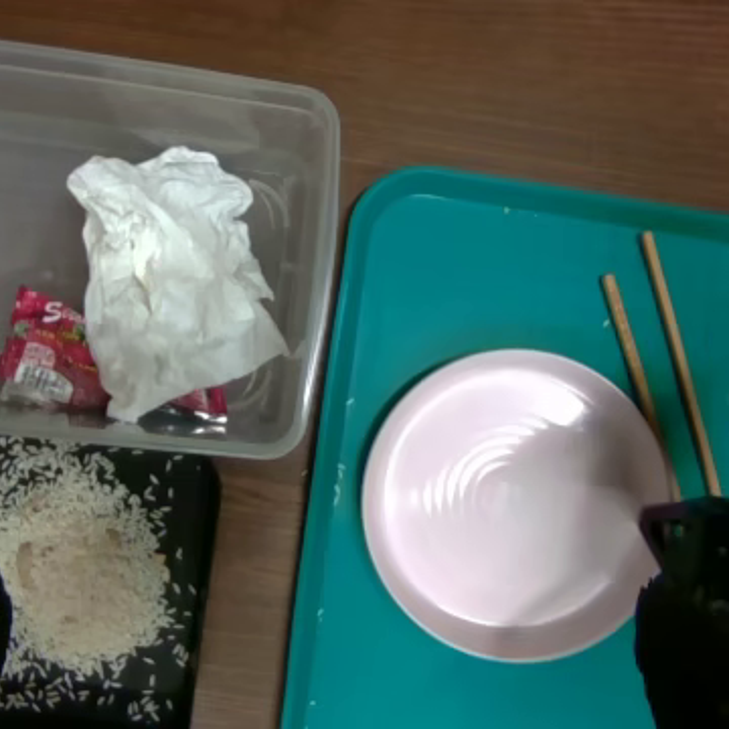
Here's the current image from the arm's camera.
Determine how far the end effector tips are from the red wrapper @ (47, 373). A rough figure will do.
I estimate 0.32 metres.
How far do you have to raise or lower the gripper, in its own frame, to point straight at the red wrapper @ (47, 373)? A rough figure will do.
For the arm to point straight at the red wrapper @ (47, 373), its up/down shift in the gripper's own frame is 0.10 metres down.
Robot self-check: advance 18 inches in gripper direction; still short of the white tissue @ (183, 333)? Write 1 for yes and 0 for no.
0
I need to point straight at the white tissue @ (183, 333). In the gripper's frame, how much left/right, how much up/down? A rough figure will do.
Move the gripper 0.08 metres left and 0.08 metres down.
